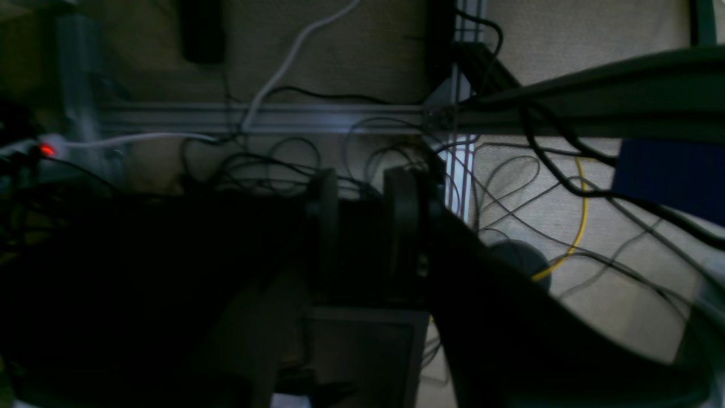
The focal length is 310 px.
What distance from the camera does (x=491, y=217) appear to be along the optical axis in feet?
2.61

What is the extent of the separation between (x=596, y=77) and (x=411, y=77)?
1.394 feet

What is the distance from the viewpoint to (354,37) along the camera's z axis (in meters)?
0.62

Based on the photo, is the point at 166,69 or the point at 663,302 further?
the point at 663,302

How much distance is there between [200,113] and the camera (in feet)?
2.02

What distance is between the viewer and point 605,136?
25.9 cm

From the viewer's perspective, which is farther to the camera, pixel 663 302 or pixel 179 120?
pixel 663 302

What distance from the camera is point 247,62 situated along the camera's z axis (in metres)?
0.63

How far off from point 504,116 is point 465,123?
5.20 inches

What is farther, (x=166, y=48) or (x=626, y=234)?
(x=626, y=234)

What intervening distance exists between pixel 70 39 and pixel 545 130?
71.3 cm

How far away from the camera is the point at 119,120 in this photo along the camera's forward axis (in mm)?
591

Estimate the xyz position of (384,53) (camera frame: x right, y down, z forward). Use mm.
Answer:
(33, -315, 630)

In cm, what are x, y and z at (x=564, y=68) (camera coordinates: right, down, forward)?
(45.7, -32.2, 71.1)

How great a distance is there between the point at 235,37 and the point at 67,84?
0.959 ft

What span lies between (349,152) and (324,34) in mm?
243

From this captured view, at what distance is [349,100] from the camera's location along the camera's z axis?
25.60 inches

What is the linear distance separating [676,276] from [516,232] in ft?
1.60

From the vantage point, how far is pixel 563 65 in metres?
0.71

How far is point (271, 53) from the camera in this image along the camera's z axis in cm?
62.4

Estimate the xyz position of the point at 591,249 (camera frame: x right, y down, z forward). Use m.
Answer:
(0.599, 0.113, 0.824)
